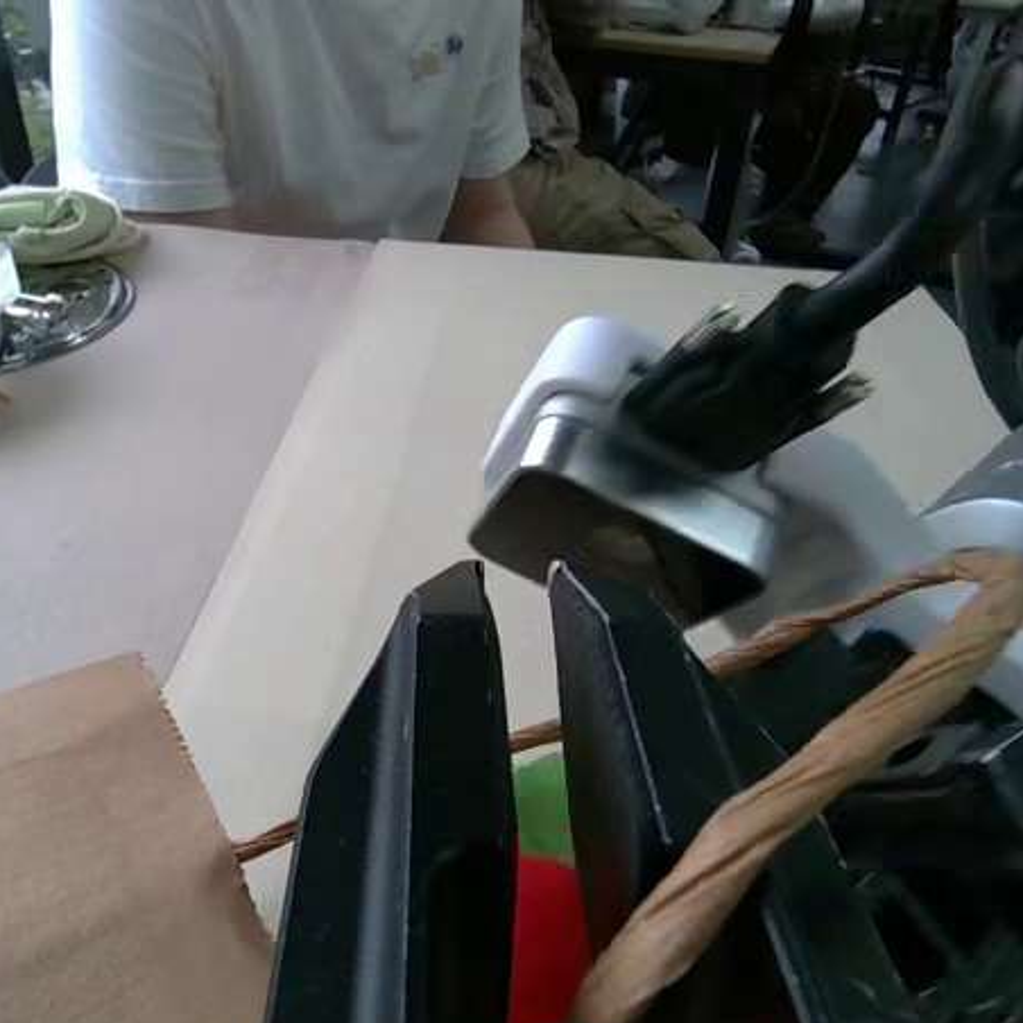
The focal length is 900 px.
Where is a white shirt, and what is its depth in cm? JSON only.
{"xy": [324, 118], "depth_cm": 75.6}
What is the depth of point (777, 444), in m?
0.127
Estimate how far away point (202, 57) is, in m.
0.694
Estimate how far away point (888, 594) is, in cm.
13.1
